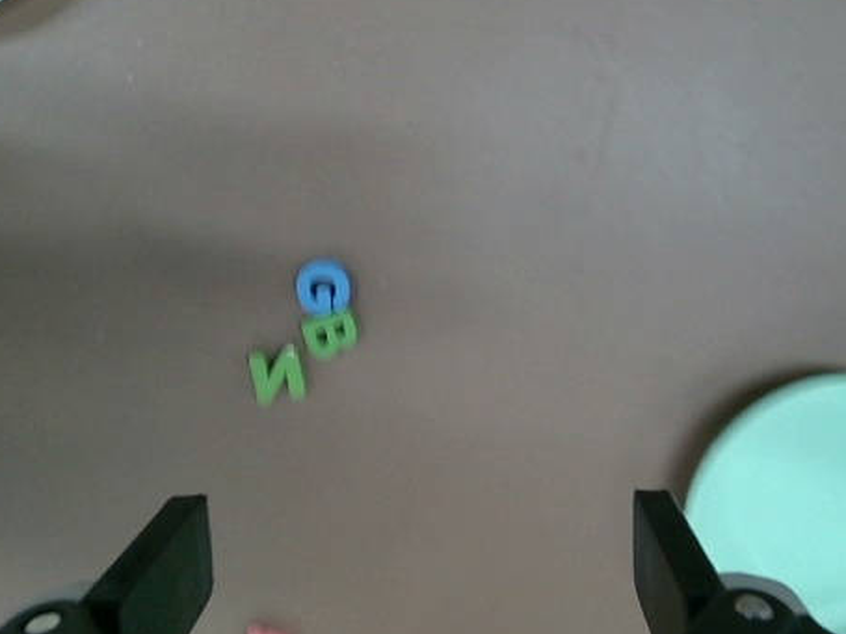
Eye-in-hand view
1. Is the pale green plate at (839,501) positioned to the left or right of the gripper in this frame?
The pale green plate at (839,501)? right.
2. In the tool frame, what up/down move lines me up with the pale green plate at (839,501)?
You'd move 14.6 centimeters down.
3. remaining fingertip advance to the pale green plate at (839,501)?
29.0 centimeters ahead.
